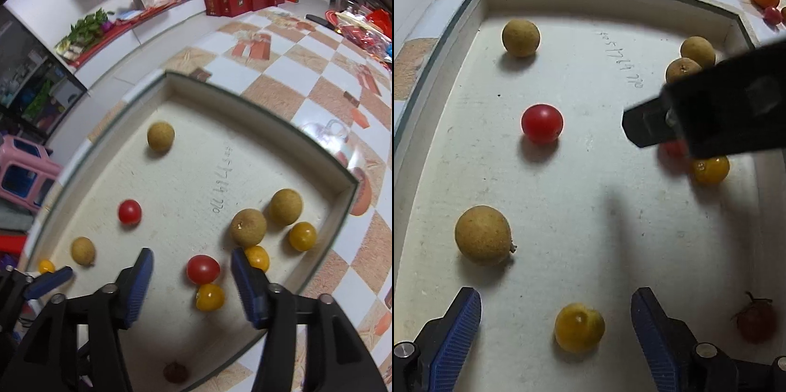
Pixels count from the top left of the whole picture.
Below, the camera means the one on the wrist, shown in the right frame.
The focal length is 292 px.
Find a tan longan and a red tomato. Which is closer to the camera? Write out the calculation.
Tan longan: at (483, 235), depth ~ 11.8 cm
Red tomato: at (542, 123), depth ~ 13.9 cm
Compare the depths: 11.8 < 13.9
Answer: tan longan
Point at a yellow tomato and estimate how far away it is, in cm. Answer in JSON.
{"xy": [579, 328], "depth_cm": 11.3}
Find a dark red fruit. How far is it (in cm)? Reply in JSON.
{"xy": [755, 321], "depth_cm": 11.5}
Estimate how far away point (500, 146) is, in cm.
15.5
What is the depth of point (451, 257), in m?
0.139
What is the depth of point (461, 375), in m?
0.123
